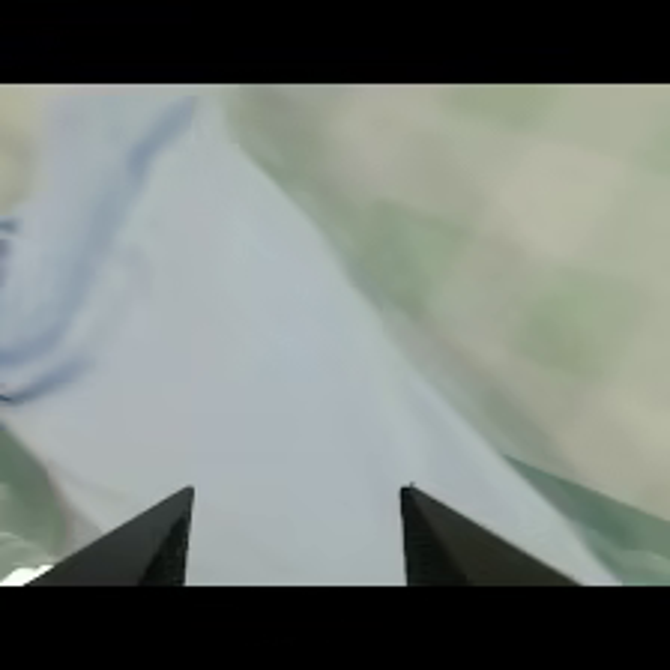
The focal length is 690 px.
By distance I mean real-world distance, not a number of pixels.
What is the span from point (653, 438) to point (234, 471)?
0.174 m

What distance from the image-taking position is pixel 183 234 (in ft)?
1.030

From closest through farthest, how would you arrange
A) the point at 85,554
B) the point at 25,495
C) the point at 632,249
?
the point at 85,554
the point at 632,249
the point at 25,495

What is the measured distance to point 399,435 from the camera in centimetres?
29.1

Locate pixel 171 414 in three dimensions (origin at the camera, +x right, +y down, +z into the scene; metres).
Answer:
(-0.057, 0.020, 0.327)

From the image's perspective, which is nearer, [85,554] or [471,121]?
[85,554]

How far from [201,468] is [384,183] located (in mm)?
153

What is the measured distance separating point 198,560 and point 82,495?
0.070 meters

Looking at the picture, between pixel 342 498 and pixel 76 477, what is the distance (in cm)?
13.9

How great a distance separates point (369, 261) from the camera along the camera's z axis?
0.288m

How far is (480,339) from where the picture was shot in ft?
0.908

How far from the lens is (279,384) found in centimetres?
30.7

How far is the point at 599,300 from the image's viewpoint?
0.839ft

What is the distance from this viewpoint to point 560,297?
0.853 ft

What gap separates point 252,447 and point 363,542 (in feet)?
0.214

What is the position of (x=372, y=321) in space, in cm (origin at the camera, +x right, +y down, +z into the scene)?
(3.5, -2.2, 29.1)

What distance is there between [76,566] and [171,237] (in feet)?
0.673

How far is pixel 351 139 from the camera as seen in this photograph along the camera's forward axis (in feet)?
0.934

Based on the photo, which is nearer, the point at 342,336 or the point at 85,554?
the point at 85,554

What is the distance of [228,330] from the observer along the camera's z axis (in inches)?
12.26

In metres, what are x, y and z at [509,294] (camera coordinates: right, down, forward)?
(0.085, -0.030, 0.267)

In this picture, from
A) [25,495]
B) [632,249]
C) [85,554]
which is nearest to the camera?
[85,554]

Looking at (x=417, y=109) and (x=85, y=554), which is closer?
(x=85, y=554)
